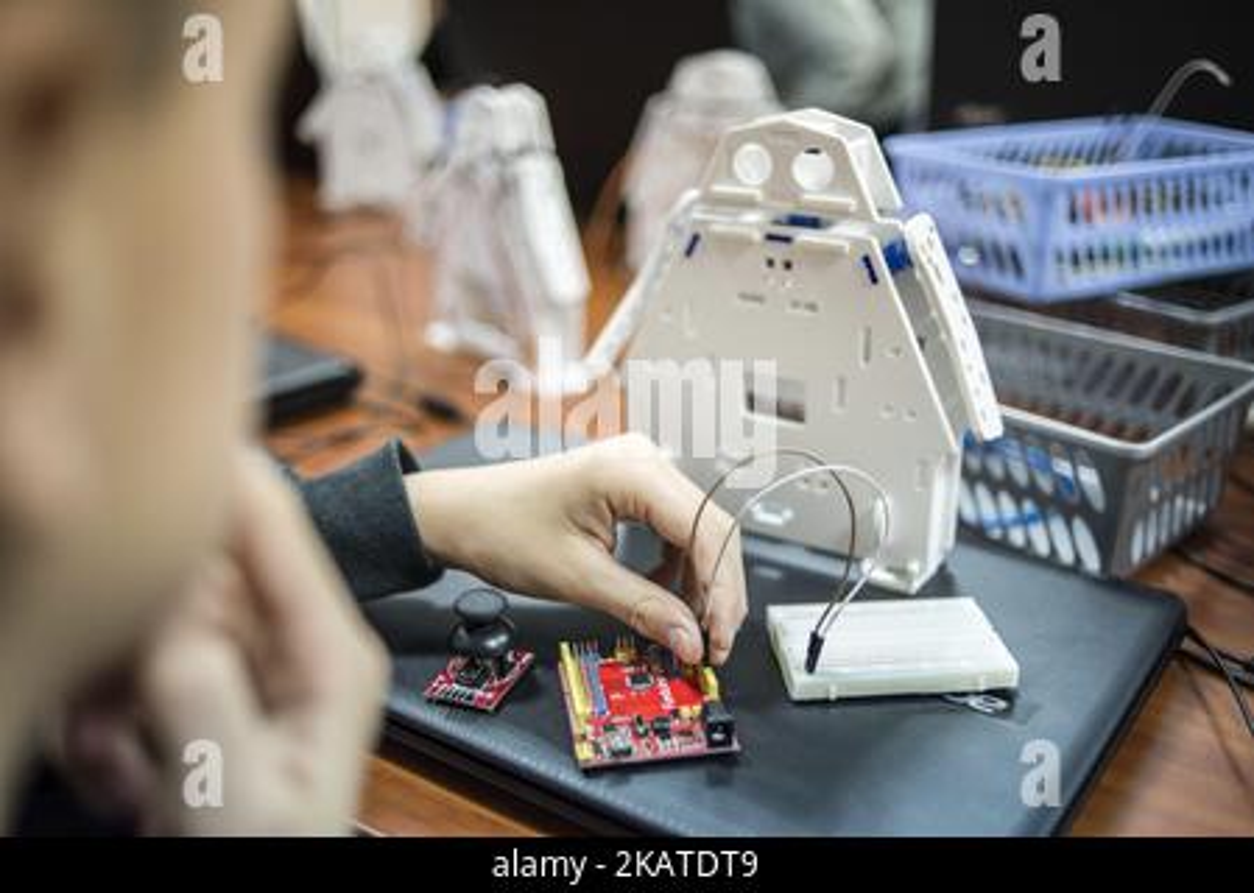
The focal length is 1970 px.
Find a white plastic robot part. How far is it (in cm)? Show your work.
Pixel: (822, 333)
Opposite edges: (721, 143), (934, 567)
Span in the image = √((934 − 721)² + (567 − 143)²) = 474 px
Actual span ≈ 19.9 cm
Distance = focal length × actual span / span in the image = 1970 × 19.9 / 474 = 82.7 cm
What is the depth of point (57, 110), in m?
0.460
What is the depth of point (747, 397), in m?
0.855
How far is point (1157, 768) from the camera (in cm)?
75.6
